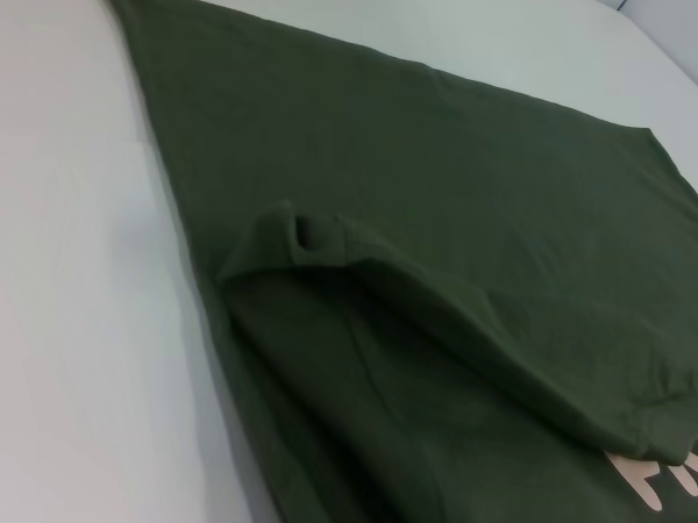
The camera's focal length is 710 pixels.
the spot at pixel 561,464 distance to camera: 0.294 m
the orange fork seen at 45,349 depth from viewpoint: No orange fork in view
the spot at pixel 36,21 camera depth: 0.342 m
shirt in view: Yes
